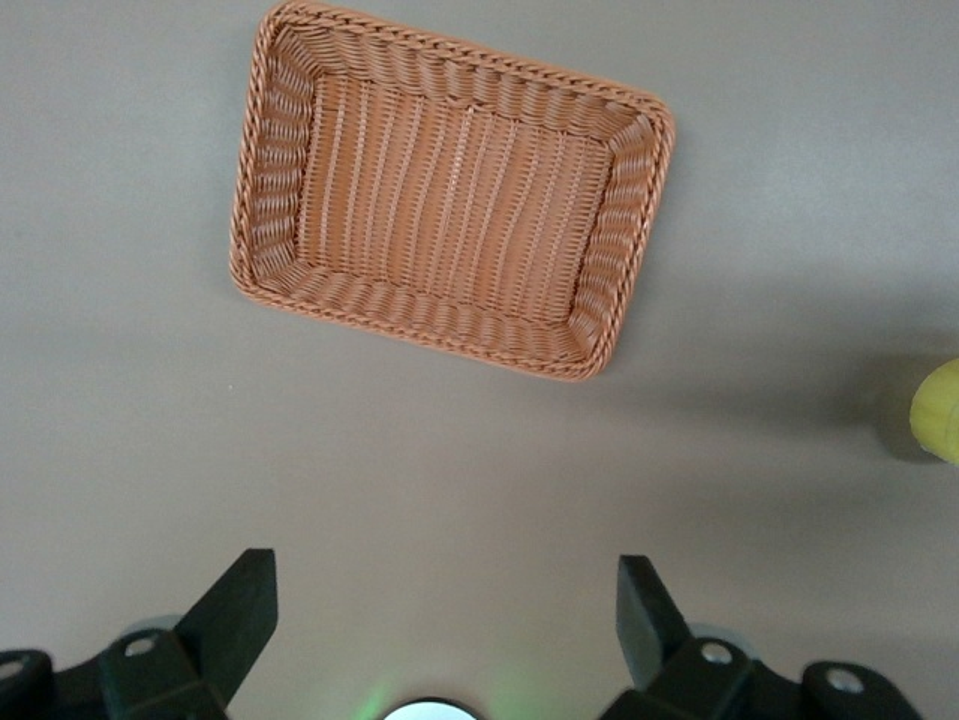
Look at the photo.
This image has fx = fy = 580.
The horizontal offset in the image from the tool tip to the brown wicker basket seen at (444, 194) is 1.1 in left.
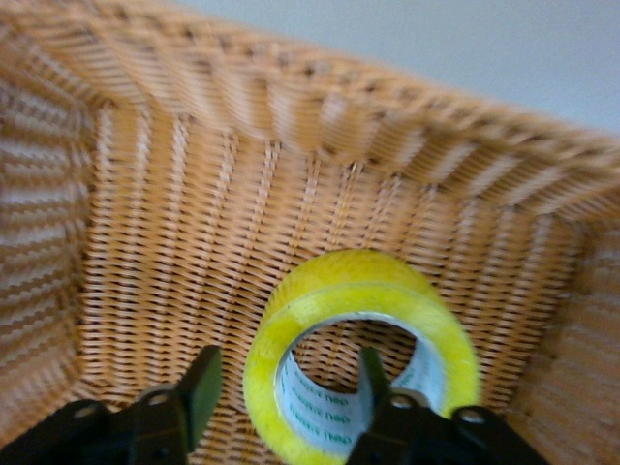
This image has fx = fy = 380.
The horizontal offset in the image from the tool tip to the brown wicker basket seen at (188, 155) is 2.2 in left.
